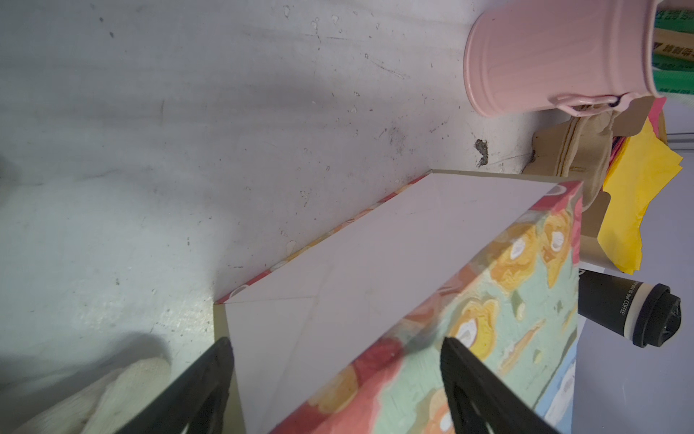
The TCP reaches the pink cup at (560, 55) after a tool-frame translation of 15.6 cm to the right, 10.4 cm up and 13.5 cm forward.
